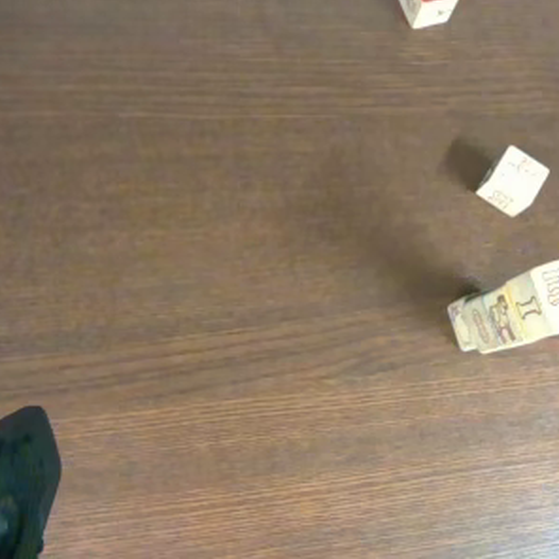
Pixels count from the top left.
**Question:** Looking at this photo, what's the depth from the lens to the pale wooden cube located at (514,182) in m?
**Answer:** ~0.391 metres

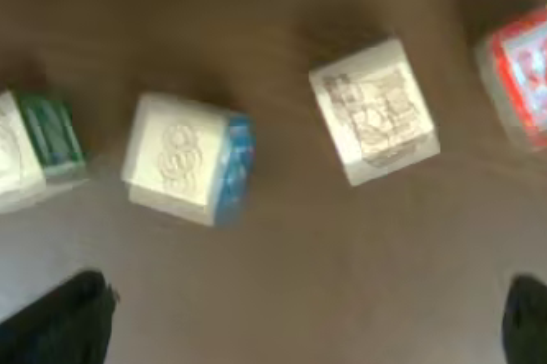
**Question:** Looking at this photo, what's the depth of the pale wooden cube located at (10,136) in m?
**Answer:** ~0.182 metres

